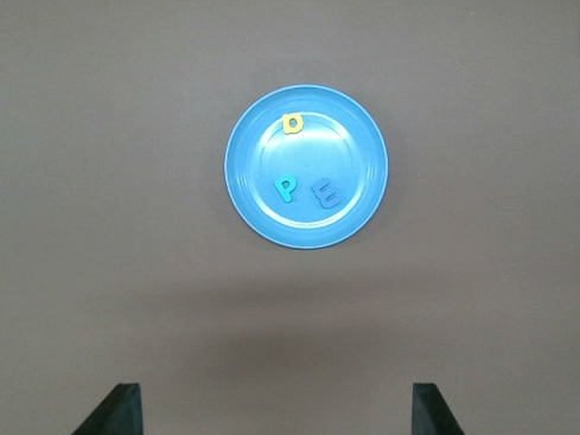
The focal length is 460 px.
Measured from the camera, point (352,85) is 569 millimetres away.
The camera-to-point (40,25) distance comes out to 565 millimetres.
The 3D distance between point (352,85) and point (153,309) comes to 379 millimetres.
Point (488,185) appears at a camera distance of 578 millimetres.
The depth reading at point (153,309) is 593 millimetres.
